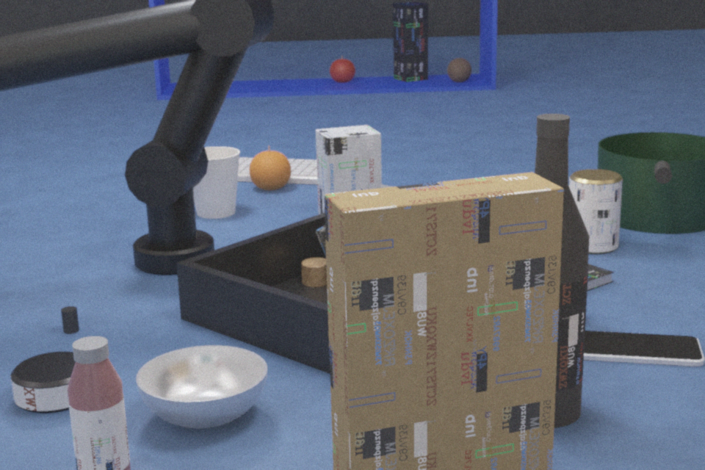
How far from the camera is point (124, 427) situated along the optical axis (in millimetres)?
932

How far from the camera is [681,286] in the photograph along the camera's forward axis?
137.5 cm

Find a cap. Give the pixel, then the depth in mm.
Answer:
[70,319], 1266 mm

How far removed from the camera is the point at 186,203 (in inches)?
57.68

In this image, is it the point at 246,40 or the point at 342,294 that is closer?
the point at 342,294

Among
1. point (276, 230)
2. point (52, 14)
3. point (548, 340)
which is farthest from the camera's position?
point (52, 14)

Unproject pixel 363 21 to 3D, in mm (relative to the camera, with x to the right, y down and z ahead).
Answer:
(39, -780, 3819)

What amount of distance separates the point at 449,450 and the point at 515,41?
9.747 feet

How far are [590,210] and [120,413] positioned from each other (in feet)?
2.63

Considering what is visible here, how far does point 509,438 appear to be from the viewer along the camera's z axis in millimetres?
900

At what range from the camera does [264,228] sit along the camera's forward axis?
1.66 meters

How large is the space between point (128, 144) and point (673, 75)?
156.4cm

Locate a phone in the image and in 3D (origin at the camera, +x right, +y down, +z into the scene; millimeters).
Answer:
[642,348], at (326, 128, 1173)

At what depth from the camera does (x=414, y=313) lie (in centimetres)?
83.7

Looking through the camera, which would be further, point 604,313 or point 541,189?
point 604,313

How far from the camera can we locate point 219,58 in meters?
1.38

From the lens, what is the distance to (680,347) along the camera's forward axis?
1173 mm

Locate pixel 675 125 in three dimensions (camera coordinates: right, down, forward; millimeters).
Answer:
(718, -244, 2317)

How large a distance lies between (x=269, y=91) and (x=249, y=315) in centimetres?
163.6
